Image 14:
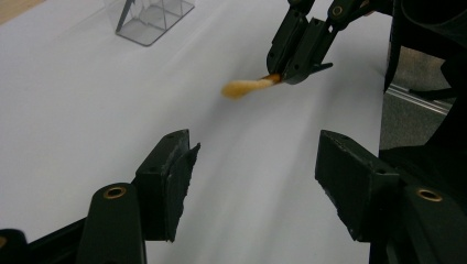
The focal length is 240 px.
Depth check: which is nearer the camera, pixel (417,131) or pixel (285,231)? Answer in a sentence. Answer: Pixel (285,231) is closest.
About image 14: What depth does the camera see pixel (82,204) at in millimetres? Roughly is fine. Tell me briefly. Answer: Close to 207 mm.
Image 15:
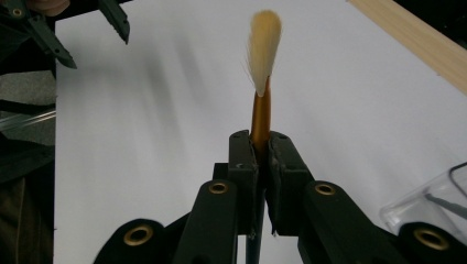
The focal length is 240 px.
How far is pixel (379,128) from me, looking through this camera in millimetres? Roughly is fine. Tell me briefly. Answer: Estimated at 280 mm.
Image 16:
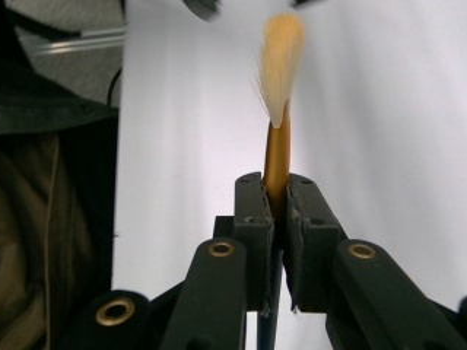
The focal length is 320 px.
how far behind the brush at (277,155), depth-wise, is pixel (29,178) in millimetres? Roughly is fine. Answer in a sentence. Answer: I'd say 231 mm.
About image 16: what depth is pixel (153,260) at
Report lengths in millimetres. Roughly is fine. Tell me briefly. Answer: Estimated at 212 mm.
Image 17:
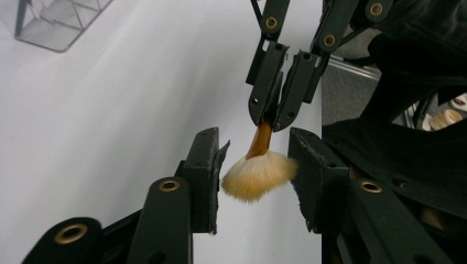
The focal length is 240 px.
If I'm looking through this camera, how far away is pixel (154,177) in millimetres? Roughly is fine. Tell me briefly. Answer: About 225 mm from the camera.
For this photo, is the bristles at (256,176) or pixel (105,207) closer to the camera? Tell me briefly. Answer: The bristles at (256,176), it seems.
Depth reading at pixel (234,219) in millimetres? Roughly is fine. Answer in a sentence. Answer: It's about 221 mm away.
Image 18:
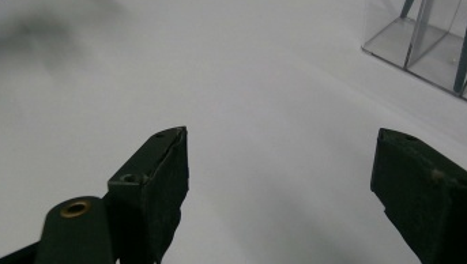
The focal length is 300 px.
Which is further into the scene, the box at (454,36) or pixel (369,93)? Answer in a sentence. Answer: That would be pixel (369,93).
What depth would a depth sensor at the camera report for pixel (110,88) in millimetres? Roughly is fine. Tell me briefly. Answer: Approximately 285 mm.
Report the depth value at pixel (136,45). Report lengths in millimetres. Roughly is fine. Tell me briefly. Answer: Roughly 319 mm from the viewpoint.
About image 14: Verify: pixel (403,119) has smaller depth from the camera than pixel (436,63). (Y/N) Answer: Y.
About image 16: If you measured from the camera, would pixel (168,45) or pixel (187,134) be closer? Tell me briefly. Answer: Closer: pixel (187,134)
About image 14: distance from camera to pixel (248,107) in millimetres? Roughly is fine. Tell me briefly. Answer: Approximately 284 mm.
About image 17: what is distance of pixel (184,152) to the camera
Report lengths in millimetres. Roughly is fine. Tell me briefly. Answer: Roughly 243 mm from the viewpoint.
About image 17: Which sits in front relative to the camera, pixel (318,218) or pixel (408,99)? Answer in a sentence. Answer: The closer one is pixel (318,218).
